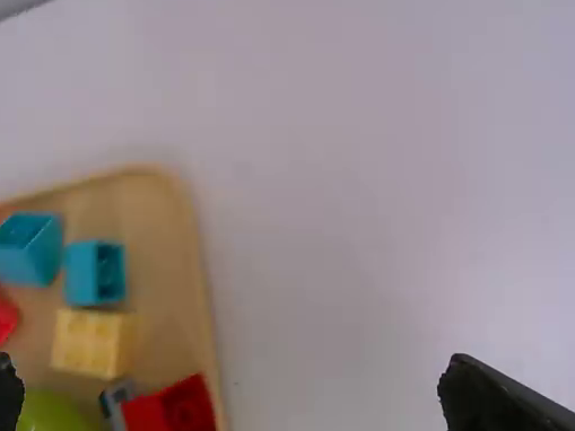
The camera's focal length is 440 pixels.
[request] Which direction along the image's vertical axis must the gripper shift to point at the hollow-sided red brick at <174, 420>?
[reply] down
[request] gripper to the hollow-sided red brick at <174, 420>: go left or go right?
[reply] left
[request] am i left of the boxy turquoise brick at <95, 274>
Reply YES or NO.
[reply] NO.
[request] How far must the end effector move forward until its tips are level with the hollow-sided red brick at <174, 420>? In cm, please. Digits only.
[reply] 7.1
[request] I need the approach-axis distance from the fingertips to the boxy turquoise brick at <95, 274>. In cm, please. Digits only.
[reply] 11.7
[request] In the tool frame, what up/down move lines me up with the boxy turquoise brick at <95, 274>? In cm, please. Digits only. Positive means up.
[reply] -5.0
